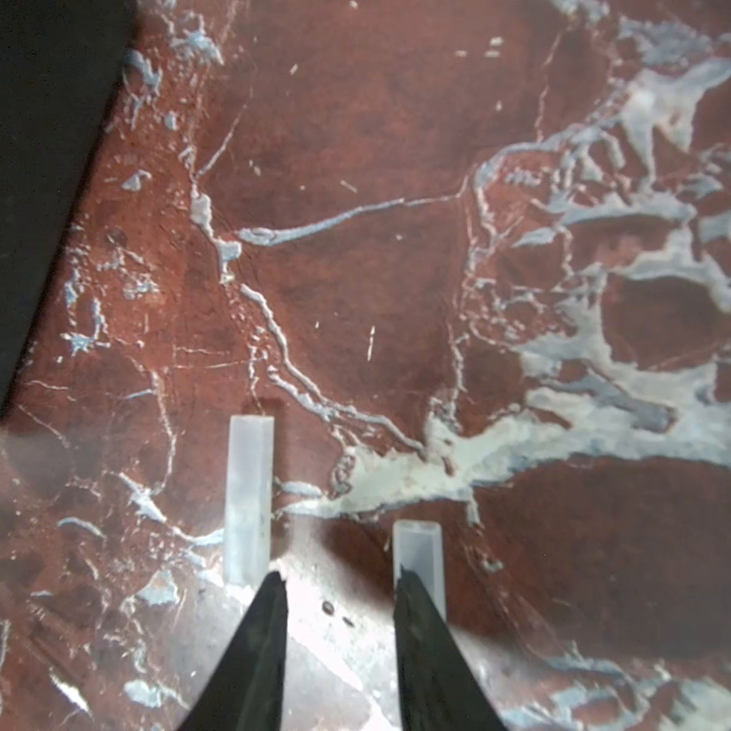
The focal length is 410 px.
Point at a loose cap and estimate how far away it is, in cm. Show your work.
Position in the image: (249, 500)
Edges: (224, 499), (271, 502)
Size in the image = sqrt((271 - 224)^2 + (502 - 499)^2) = 47 px
Real size ≈ 1.2 cm
Distance = focal length * real size / size in the image = 410 * 1.2 / 47 = 10.5 cm
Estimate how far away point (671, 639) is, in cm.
9.3
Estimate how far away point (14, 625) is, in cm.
13.8
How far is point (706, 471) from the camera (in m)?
0.09
